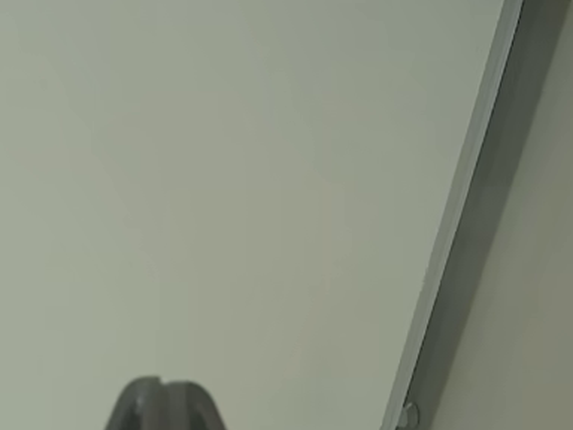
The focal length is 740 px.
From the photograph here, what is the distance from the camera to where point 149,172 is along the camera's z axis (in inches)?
28.93

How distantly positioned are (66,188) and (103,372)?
0.216 m

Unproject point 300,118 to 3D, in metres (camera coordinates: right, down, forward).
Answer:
(0.012, -0.091, 0.756)

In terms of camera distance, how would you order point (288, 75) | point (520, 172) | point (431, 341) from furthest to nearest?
point (431, 341)
point (520, 172)
point (288, 75)

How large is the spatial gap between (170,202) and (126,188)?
0.048m

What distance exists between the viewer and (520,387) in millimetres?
804

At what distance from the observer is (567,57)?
80.2cm

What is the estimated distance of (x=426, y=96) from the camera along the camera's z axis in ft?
2.564

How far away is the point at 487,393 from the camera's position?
0.857m

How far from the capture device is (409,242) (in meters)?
0.830

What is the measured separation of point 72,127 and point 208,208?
15.9cm

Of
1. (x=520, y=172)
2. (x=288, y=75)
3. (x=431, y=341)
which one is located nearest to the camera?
(x=288, y=75)

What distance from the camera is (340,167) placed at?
78.3cm

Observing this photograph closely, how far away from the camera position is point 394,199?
80.9 cm

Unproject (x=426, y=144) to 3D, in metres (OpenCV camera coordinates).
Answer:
(0.136, -0.067, 0.797)

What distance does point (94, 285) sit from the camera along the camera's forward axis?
0.756 m

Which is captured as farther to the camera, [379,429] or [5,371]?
[379,429]

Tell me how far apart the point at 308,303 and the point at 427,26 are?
29.8 centimetres

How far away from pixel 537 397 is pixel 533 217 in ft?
0.606

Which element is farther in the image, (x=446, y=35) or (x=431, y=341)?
(x=431, y=341)

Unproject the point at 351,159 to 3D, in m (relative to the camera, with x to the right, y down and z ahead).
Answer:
(0.063, -0.053, 0.783)

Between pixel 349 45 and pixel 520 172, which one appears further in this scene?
pixel 520 172

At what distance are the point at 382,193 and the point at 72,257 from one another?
32.8cm
